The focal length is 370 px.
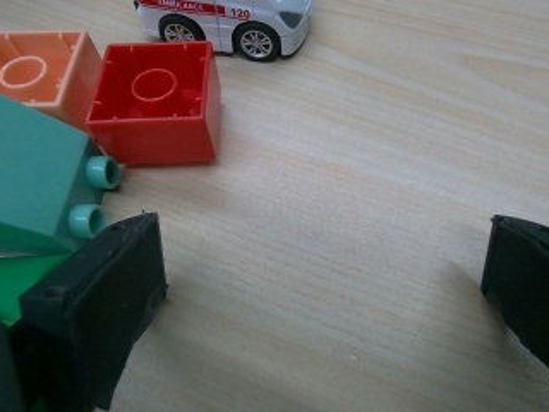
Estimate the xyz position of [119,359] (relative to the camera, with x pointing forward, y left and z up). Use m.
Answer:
(0.067, 0.027, -0.027)

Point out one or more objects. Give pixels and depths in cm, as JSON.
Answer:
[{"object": "orange brick", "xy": [26, 72], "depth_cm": 11.3}, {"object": "teal brick", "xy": [9, 172], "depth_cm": 9.1}, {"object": "red brick", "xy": [155, 103], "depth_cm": 10.4}, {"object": "small white toy ambulance", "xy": [223, 21], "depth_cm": 13.1}]

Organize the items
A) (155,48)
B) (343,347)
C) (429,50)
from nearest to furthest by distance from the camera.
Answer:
(343,347), (155,48), (429,50)

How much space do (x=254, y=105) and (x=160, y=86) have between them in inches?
1.31

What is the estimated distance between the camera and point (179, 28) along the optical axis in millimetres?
136

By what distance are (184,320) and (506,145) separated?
11.4 centimetres

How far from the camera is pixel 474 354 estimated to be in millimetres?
90

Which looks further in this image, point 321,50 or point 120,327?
point 321,50

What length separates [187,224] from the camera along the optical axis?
11.0 cm

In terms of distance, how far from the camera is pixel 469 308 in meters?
0.095

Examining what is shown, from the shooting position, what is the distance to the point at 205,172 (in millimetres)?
119

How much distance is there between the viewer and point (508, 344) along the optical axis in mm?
91

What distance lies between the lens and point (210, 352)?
9.3 centimetres

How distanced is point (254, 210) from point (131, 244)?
46 mm

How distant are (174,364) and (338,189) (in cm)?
6.6

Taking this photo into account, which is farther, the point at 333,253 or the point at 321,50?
the point at 321,50

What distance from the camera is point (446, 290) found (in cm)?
9.8

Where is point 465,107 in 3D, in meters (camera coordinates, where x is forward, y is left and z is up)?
(0.128, -0.068, 0.035)
